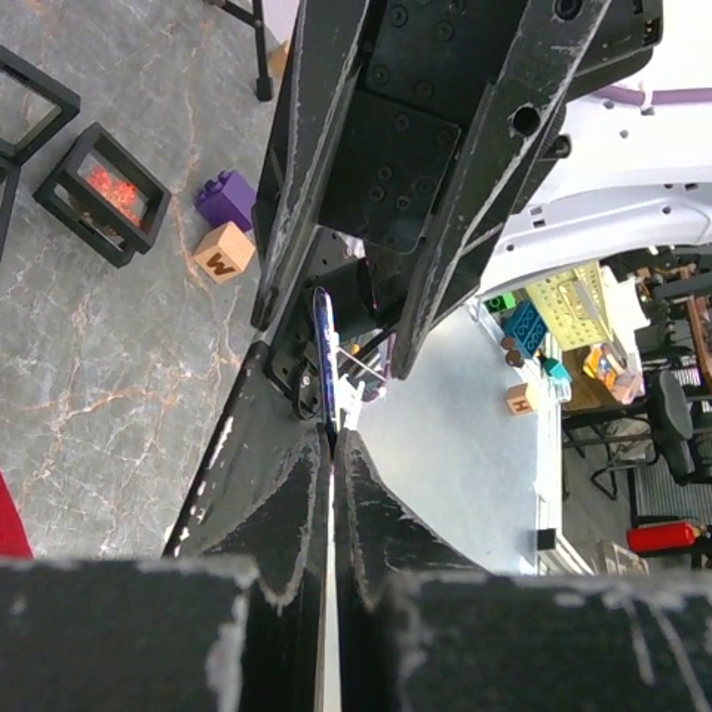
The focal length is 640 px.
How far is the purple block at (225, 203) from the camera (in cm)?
50.2
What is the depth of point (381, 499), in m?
0.10
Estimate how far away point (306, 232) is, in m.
0.18
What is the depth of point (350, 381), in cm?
60.6
